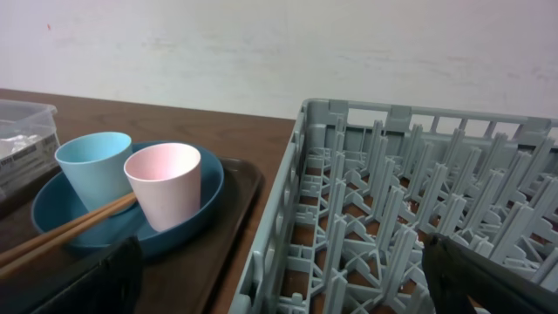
To reach the horizontal middle of the picture, the pale-pink cup at (163,167) must slide right.
On the horizontal axis of the image, the light-blue cup at (99,145) is positioned relative to the gripper on the left.
